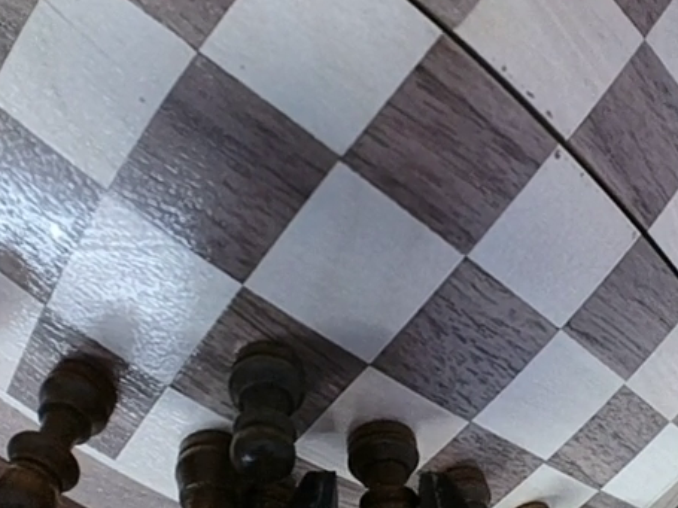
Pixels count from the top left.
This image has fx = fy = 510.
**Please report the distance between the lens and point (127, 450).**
Its depth is about 0.107 m.

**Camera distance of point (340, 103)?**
I'd say 0.082 m.

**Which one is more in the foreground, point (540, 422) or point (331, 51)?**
Point (331, 51) is nearer the lens.

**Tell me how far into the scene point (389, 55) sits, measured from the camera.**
0.080 m.

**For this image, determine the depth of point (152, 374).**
I'd estimate 0.099 m.

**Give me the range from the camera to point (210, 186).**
It's 0.085 m away.

